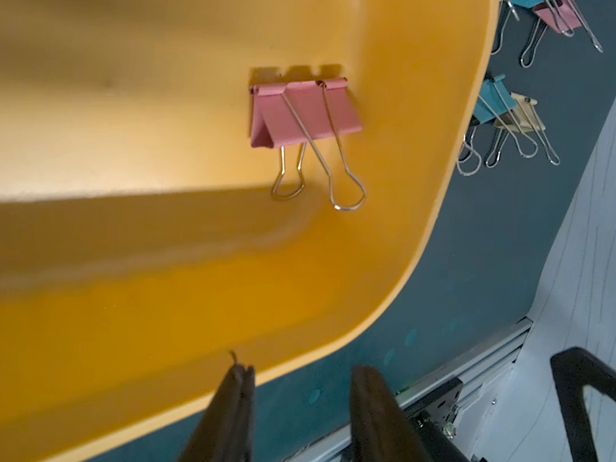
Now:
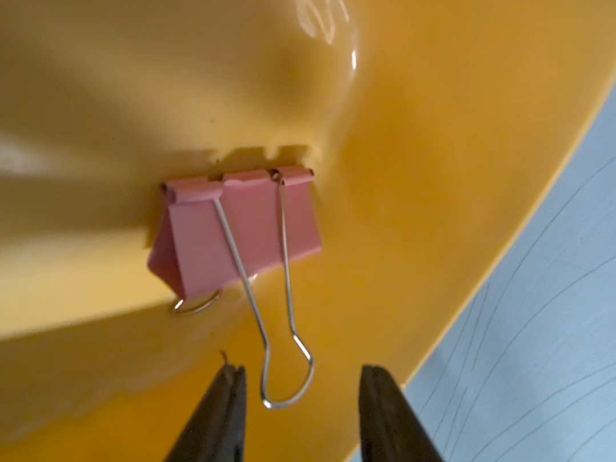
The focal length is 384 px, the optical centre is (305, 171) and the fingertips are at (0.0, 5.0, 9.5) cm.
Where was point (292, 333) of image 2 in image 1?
[347, 172]
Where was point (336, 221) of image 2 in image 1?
[367, 110]
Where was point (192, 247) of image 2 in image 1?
[273, 121]
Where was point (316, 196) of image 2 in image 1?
[352, 97]
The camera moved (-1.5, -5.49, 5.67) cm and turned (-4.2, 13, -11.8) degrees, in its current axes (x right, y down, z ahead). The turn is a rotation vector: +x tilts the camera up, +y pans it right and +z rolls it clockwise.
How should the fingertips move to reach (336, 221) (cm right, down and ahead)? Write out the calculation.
Same point in image 1: (367, 110)
Lens distortion: small
With the camera's turn undone = (367, 110) rotated by (4.2, -13, 11.8) degrees = (294, 87)
Shift in y = 87 - 221 = -134 px
Pixels from centre = 87 - 171 = -84 px
Depth = (focal length * move down - pixels from centre * move ahead) / shift = (384 * (-5.49) - (-84) * 5.67) / (-134) = (-2108.16 - (-476.28)) / (-134) = -1631.88 / (-134) = 12.2 cm
Right of the camera = (x - centre x) * depth / focal length = (336 - 305) * 12.2 / 384 = 1.0 cm
Down from the camera = (y - centre y) * depth / focal length = (221 - 171) * 12.2 / 384 = 1.6 cm
Offset = (right, down, depth) - fingertips = (1.0, 1.6, 12.2) - (0.0, 5.0, 9.5) = (1.0, -3.4, 2.7) cm
Between the fingers? no
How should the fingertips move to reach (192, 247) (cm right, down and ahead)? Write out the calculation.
Same point in image 1: (273, 121)
Lens distortion: small
With the camera's turn undone = (273, 121) rotated by (4.2, -13, 11.8) degrees = (196, 74)
Shift in y = 74 - 247 = -173 px
Pixels from centre = 74 - 171 = -97 px
Depth = (focal length * move down - pixels from centre * move ahead) / shift = (384 * (-5.49) - (-97) * 5.67) / (-173) = (-2108.16 - (-549.99)) / (-173) = -1558.17 / (-173) = 9.0 cm
Right of the camera = (x - centre x) * depth / focal length = (192 - 305) * 9.0 / 384 = -2.6 cm
Down from the camera = (y - centre y) * depth / focal length = (247 - 171) * 9.0 / 384 = 1.8 cm
Offset = (right, down, depth) - fingertips = (-2.6, 1.8, 9.0) - (0.0, 5.0, 9.5) = (-2.6, -3.2, -0.5) cm
Between the fingers? no
